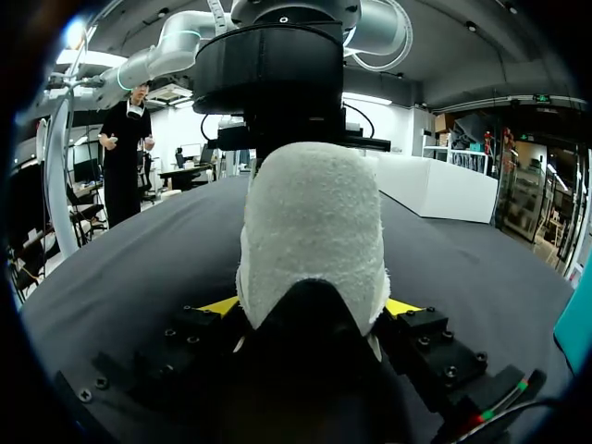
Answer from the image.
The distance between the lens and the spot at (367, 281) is 7.6cm.
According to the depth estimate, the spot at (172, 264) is 17.8cm from the camera.
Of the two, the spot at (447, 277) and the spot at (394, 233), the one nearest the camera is the spot at (447, 277).
